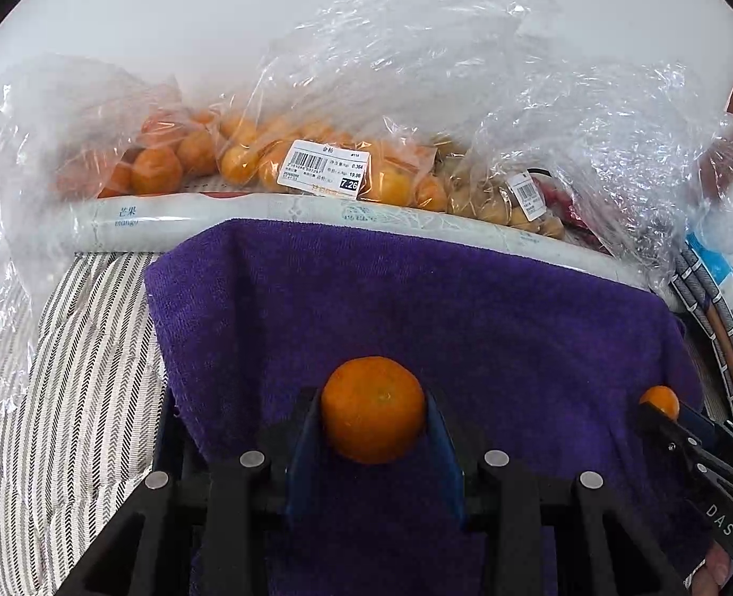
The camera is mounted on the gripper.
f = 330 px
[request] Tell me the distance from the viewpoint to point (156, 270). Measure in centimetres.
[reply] 12.0cm
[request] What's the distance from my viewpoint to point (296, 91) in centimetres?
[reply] 20.7cm
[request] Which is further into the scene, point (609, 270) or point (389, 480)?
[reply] Point (609, 270)
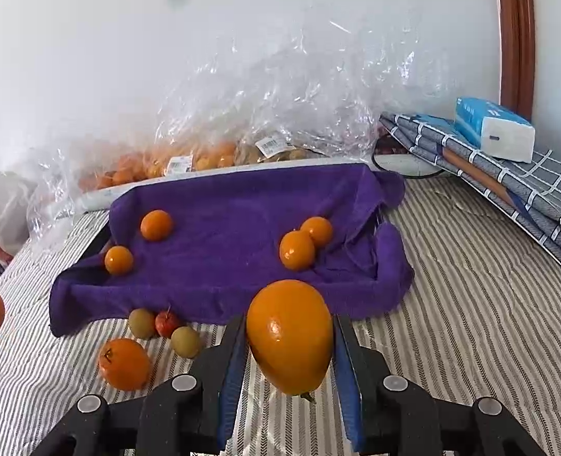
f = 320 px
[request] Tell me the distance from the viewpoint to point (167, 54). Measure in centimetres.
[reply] 48.6cm
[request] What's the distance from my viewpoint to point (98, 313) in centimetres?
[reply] 27.9cm
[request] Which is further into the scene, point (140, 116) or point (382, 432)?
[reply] Point (140, 116)
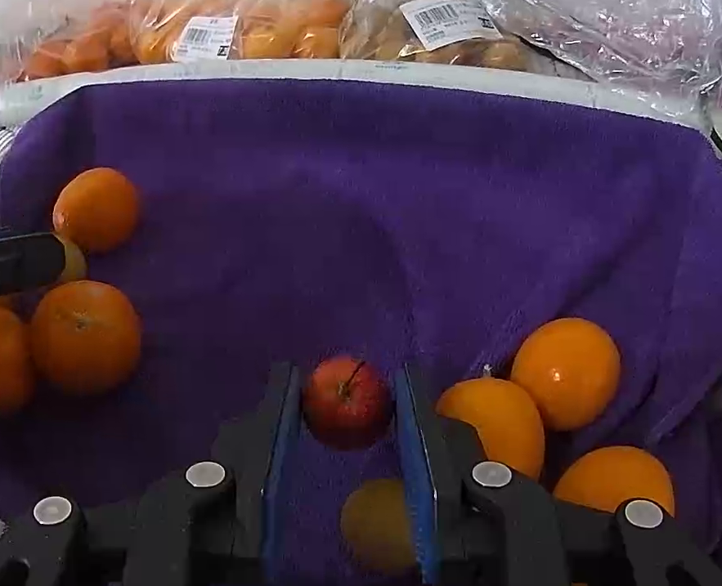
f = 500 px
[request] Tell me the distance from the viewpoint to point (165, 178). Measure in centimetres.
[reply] 23.0cm
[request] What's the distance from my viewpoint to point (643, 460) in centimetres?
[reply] 9.7cm
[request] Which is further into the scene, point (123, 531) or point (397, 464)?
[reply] Point (397, 464)
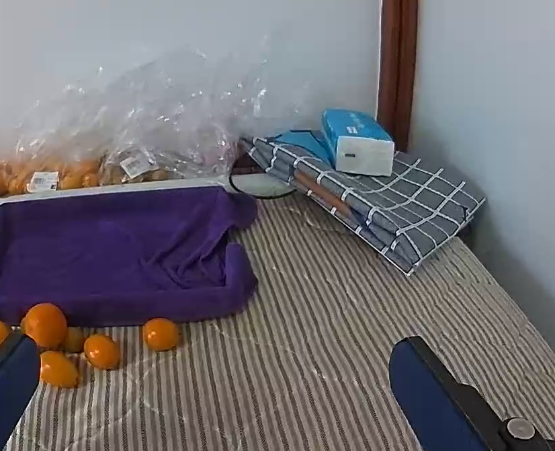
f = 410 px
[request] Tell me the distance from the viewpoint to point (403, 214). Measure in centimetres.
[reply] 52.3cm
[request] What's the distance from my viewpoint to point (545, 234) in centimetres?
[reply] 47.8cm
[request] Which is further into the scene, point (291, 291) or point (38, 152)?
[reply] Point (38, 152)
